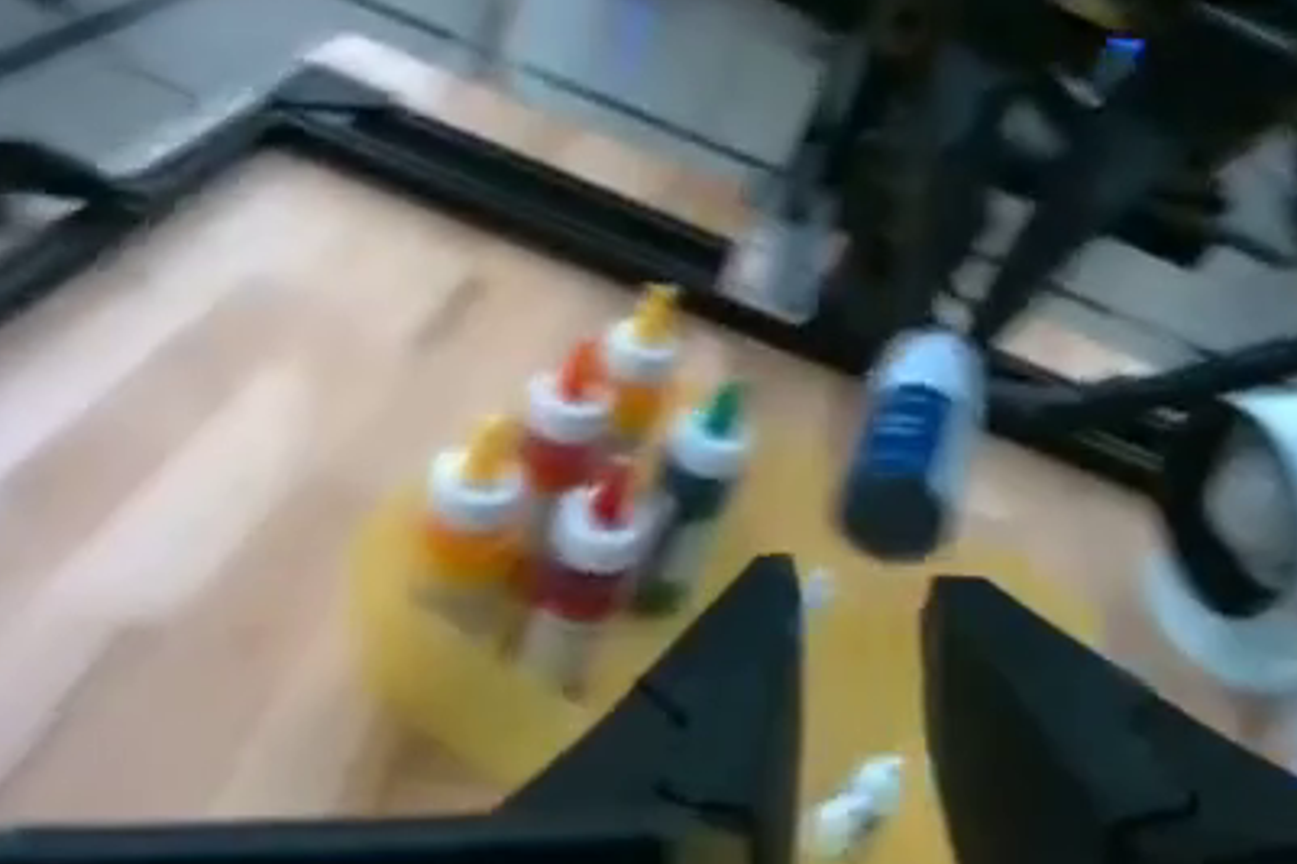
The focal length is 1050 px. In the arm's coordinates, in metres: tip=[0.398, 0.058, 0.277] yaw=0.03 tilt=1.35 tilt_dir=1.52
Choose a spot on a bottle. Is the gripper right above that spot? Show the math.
Bottle: at (907, 441)
Going straight down, the gripper lands: below the picture
Gap right in the picture ≈ 0.012 m
Gap up in the picture ≈ 0.049 m
Picture right, in the arm's axes = (cos(yaw), sin(yaw)) = (cos(0.03), sin(0.03)) = (1.000, 0.030)
Picture up, in the arm's axes = (-sin(yaw), cos(yaw)) = (-0.030, 1.000)
Move = gap right × picture right + gap up × picture up = 0.012 × (1.000, 0.030) + 0.049 × (-0.030, 1.000) = (0.011, 0.049) m
New position = tip + move = (0.398, 0.058) + (0.011, 0.049) = (0.409, 0.107) m
Length of the move = √(0.011² + 0.049²) = 0.050 m
Lined up (within 0.02 m)? 0.050 ≥ 0.02, so no
